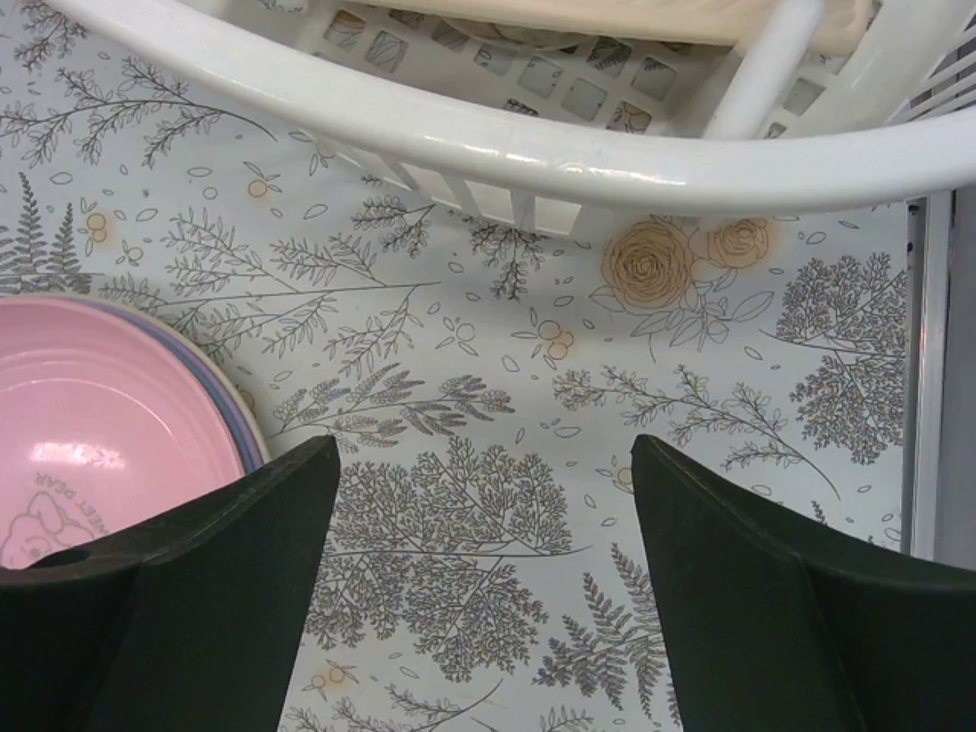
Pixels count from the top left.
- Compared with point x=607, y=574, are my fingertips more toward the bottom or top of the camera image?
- Top
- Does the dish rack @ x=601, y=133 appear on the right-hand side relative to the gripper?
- Yes
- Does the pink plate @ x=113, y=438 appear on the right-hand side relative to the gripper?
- No
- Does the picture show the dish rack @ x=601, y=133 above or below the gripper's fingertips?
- Above
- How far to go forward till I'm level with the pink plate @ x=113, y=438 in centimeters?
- About 5.5 centimetres
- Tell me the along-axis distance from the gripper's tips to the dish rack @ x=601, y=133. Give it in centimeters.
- About 1.7 centimetres
